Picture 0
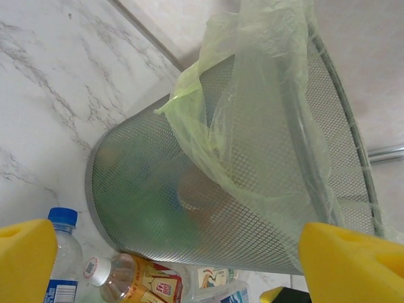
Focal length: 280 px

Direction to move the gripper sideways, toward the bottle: left.
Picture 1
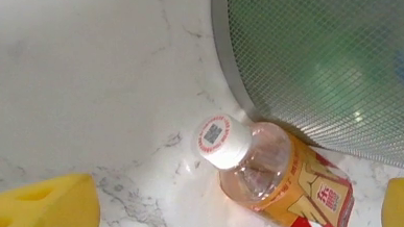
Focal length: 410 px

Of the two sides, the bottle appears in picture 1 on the right.
